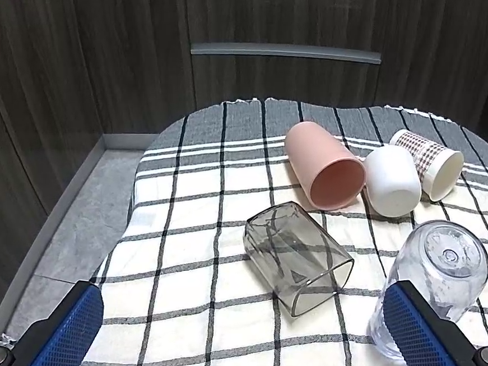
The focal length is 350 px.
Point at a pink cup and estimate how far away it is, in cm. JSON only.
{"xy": [320, 148], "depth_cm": 38.6}
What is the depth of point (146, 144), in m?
1.283
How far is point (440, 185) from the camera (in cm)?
39.6
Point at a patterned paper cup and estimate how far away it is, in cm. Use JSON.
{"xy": [438, 166], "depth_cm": 36.9}
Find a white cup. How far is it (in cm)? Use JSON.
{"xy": [391, 176], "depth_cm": 35.9}
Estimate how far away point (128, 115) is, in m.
1.203
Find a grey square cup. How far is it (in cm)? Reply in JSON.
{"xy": [304, 267], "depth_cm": 28.0}
